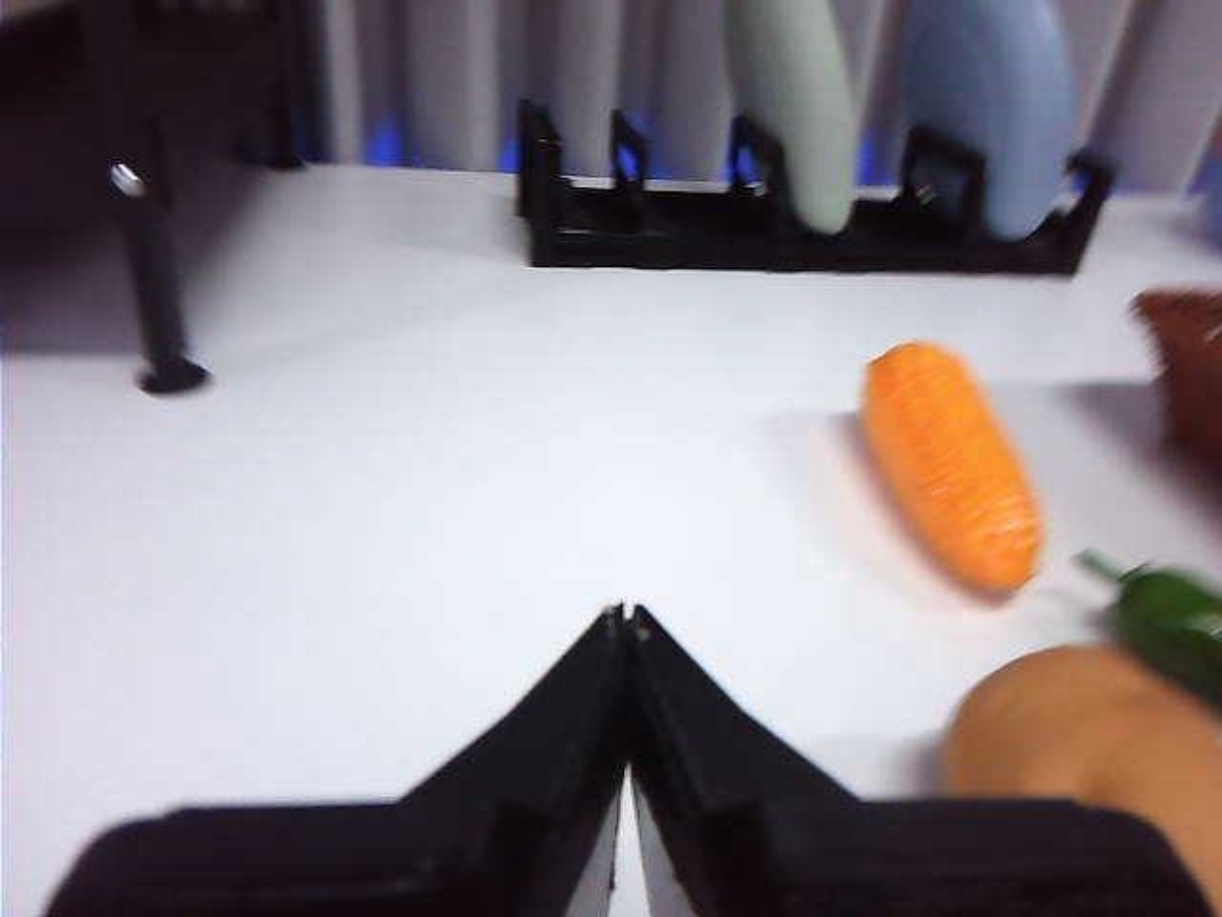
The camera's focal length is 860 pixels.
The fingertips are 108mm off the work surface.
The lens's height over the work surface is 201mm.
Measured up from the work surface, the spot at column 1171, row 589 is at 33mm.
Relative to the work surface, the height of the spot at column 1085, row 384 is 0mm.
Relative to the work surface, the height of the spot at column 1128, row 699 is 58mm.
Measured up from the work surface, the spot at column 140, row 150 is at 105mm.
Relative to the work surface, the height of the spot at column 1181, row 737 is 62mm.
